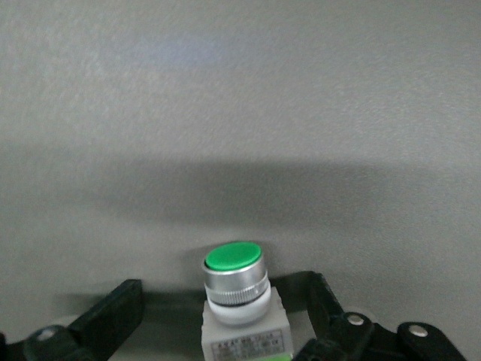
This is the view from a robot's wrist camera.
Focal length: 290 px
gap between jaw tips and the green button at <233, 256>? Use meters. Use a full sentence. The straight-line distance between the gripper tips and the green button at <233, 256> is 0.047 m.
